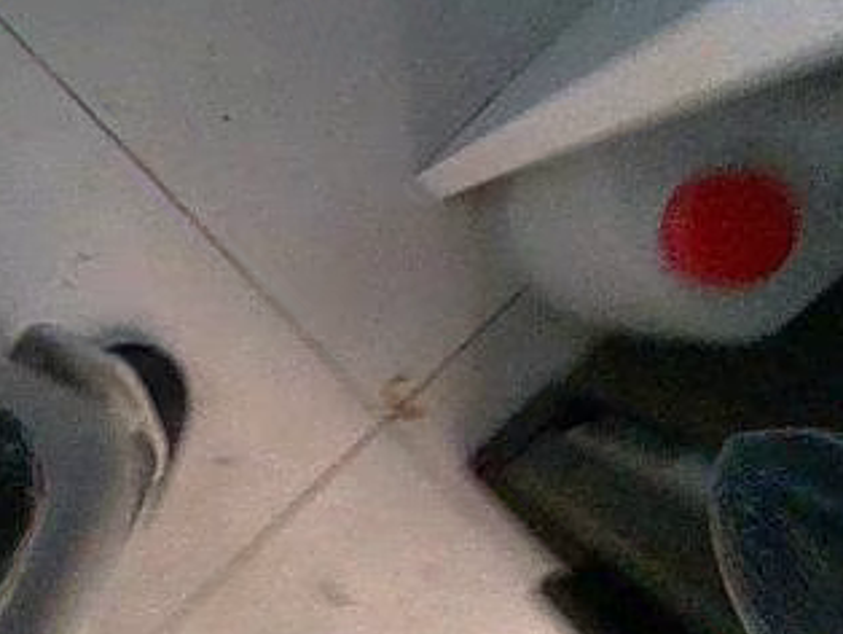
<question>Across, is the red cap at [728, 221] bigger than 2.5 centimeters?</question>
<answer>Yes</answer>
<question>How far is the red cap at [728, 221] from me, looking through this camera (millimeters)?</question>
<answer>382</answer>
